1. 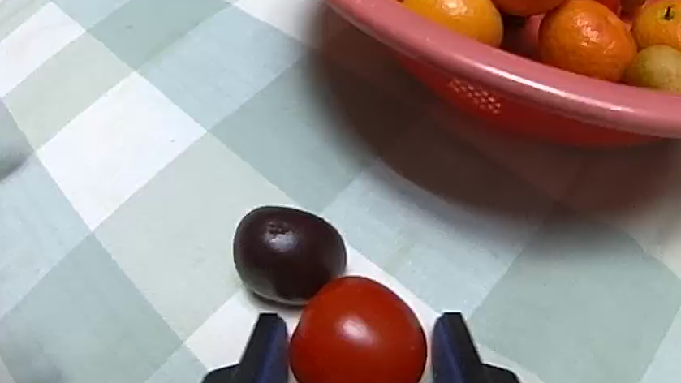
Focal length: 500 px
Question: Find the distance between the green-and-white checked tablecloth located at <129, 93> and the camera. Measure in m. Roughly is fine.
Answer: 0.18

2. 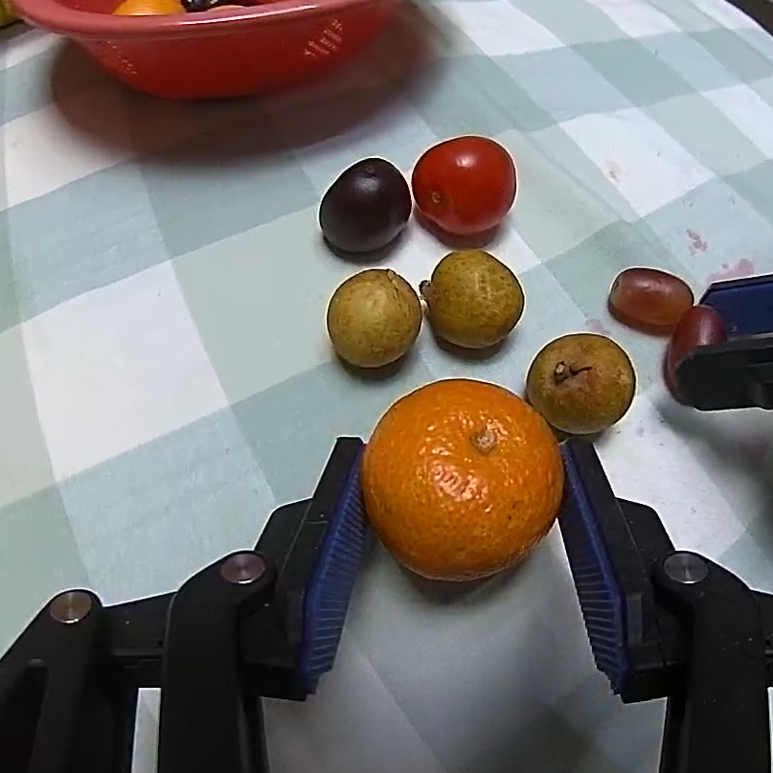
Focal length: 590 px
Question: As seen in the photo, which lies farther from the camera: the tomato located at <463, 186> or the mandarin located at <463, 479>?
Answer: tomato

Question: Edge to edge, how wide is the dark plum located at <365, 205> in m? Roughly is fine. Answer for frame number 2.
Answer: 0.03

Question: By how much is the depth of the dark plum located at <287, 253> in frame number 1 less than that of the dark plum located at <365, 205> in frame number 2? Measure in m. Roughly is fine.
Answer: 0.05

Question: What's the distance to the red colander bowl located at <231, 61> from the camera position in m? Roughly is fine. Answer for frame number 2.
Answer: 0.18

